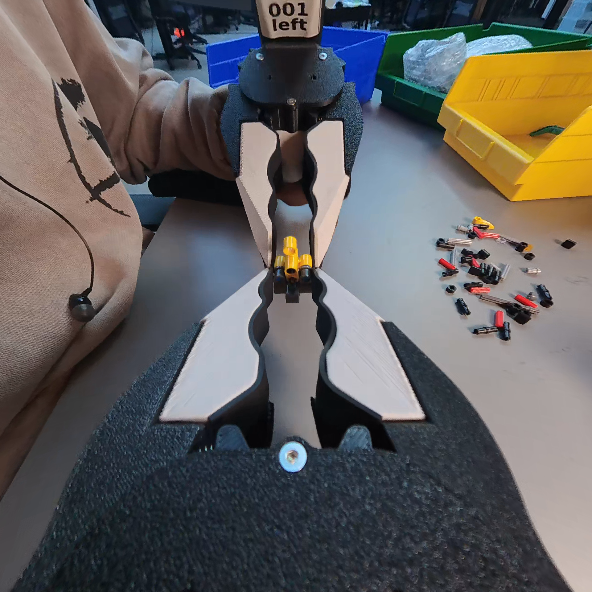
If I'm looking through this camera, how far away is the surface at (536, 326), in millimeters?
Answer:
Depth: 202 mm.
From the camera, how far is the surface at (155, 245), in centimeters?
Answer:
Depth: 26.8 cm.
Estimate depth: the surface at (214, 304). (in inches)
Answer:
Roughly 8.7 in from the viewpoint.
